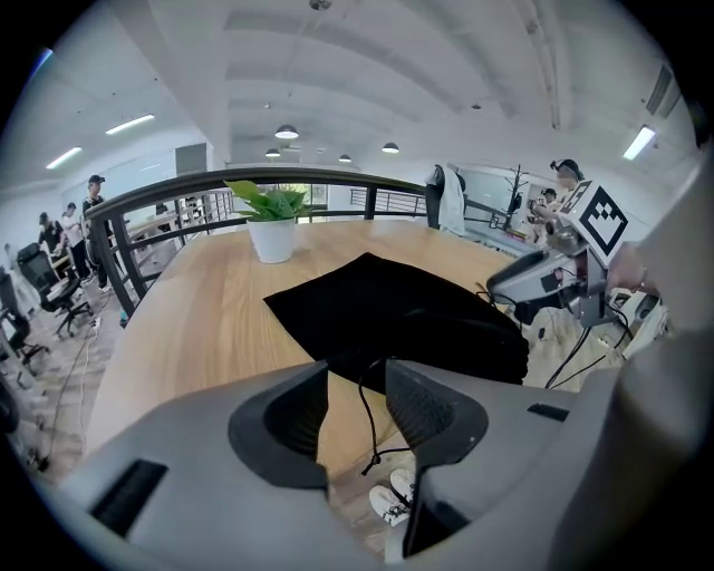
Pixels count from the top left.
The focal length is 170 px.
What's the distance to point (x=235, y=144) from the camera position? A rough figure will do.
144 in.
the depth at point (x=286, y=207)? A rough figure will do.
12 in.
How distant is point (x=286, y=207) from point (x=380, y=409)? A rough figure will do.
14 in.
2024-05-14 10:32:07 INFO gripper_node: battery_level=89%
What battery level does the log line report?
The log line reports a battery level of 89%.
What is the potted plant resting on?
The potted plant is resting on the table.
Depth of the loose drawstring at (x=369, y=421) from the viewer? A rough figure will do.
5 in.
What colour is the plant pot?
The plant pot is white.
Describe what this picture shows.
A gripper's open jaws face a wooden table holding a piece of black fabric and a potted plant, with another gripper device on the right and people in an office-like room behind.
